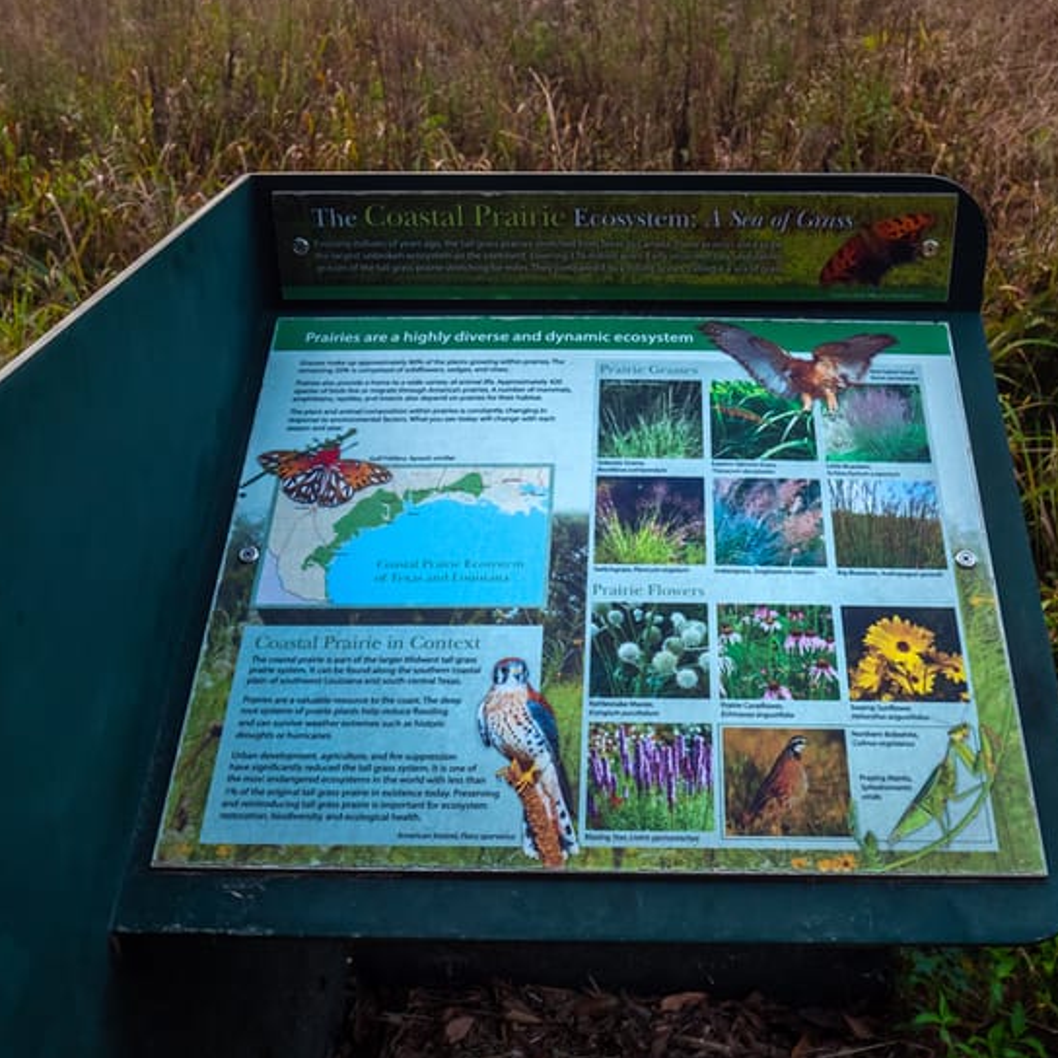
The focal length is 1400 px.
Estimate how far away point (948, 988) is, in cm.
148.4
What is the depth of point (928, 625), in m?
1.171
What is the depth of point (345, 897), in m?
1.044
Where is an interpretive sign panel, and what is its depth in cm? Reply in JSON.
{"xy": [605, 594], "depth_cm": 117.1}
